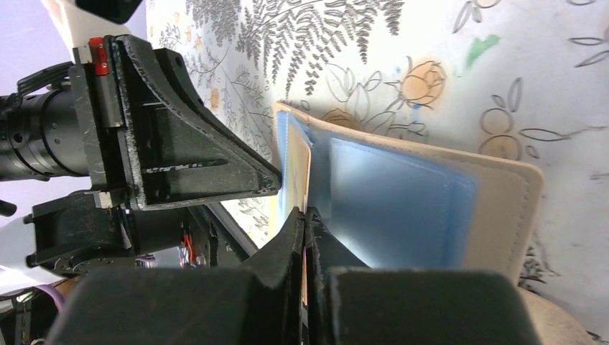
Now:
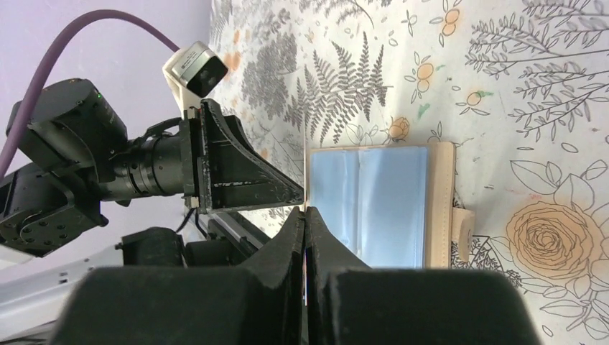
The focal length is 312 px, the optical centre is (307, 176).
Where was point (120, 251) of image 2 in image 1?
[31, 225]
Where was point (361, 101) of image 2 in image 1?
[353, 23]
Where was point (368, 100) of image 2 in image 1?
[366, 21]
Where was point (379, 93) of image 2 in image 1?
[388, 9]
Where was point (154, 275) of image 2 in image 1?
on the gripper
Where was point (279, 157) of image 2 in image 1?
[232, 104]
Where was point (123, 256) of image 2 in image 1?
[36, 232]
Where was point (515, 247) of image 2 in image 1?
out of view
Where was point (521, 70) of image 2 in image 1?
out of view
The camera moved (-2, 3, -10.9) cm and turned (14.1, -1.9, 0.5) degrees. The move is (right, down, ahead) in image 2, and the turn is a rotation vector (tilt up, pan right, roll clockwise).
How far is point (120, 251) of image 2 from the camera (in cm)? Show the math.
Match in image 1: (31, 225)
Lens distortion: small
With the camera's turn undone = (31, 225) rotated by (-14.1, 1.9, -0.5) degrees = (31, 308)
Shift in x = 31 - 120 = -89 px
Pixels from centre = 31 - 307 = -276 px
Depth = (focal length × move right - pixels from centre × move ahead) / shift = (312 × (-2) - (-276) × (-10.9)) / (-89) = (-624 - 3008.4) / (-89) = -3632.4 / (-89) = 40.8 cm
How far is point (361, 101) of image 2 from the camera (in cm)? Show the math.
Match in image 1: (353, 23)
Lens distortion: small
With the camera's turn undone = (353, 23) rotated by (-14.1, 1.9, -0.5) degrees = (359, 109)
Shift in y = 109 - 101 = 8 px, too small to triangulate
Depth ≈ 26.8 cm
